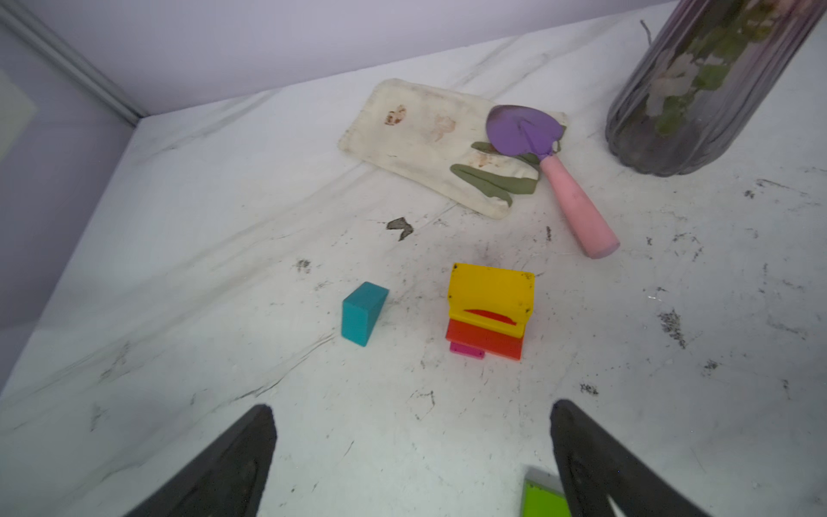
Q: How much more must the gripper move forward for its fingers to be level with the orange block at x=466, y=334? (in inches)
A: I'd say 4.8 inches.
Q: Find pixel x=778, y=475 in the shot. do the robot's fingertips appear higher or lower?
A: The robot's fingertips are higher in the shot.
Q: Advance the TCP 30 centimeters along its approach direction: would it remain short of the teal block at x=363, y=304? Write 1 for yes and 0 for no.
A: 0
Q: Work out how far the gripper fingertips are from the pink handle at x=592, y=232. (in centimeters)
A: 23.7 centimeters, roughly.
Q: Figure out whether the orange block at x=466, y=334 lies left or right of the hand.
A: Right, I think.
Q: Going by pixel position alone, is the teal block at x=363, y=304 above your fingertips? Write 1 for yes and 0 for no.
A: 1.
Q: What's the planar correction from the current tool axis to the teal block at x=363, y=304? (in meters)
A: In the gripper's own frame, pointing the fingers straight at the teal block at x=363, y=304 calls for a shift of 0.041 meters to the left and 0.081 meters down.
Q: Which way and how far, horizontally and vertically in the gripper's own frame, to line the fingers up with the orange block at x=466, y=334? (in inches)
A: The sideways and vertical offset from the gripper's axis to the orange block at x=466, y=334 is 2.0 inches to the right and 3.1 inches down.
